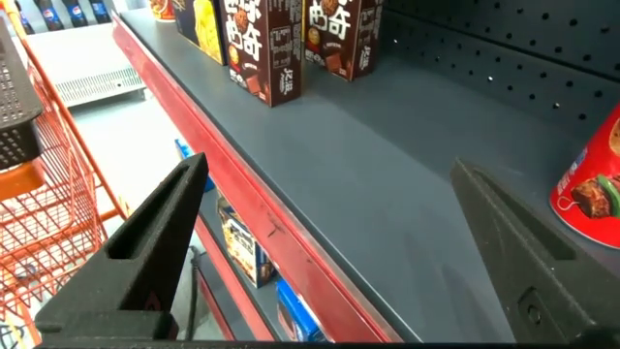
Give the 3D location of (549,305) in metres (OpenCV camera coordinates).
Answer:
(0.055, 0.031, 0.072)

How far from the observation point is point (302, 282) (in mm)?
253

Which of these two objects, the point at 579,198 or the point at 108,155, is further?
the point at 108,155

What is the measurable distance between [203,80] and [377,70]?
0.787ft

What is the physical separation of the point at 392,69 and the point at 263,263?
1.320ft

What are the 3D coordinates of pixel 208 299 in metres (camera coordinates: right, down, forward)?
(-0.330, 0.407, 1.014)

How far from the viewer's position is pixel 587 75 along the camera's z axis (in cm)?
31.9

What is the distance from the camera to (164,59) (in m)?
0.462

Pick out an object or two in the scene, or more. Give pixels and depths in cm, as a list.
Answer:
- grey shelf (368,253): 23.6 cm
- red canister (592,179): 22.6 cm

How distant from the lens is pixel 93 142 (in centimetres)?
152.1

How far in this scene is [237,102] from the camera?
1.256 ft

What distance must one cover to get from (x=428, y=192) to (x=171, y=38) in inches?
18.71

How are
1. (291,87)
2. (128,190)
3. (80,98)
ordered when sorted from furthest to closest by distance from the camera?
1. (80,98)
2. (128,190)
3. (291,87)

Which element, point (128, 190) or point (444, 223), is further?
point (128, 190)

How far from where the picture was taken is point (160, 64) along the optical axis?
1.469 ft

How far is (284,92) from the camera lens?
381mm

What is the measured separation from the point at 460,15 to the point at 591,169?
252 mm

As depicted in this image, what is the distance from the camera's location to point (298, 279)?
0.838 ft
